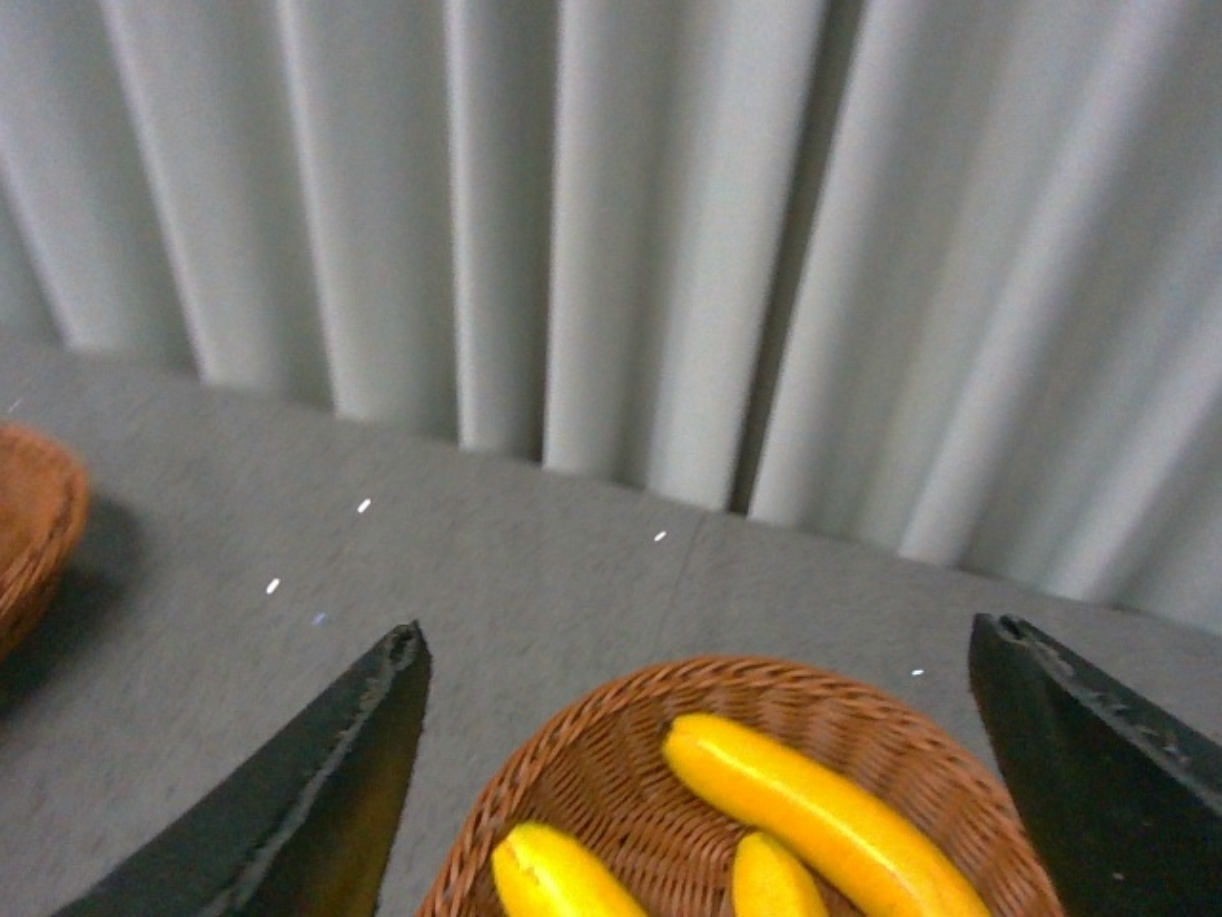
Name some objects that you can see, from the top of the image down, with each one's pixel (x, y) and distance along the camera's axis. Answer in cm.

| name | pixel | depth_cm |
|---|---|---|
| brown wicker basket | [42, 488] | 47.9 |
| brown wicker basket | [596, 772] | 36.4 |
| yellow banana | [841, 830] | 33.7 |
| yellow banana | [539, 870] | 29.4 |

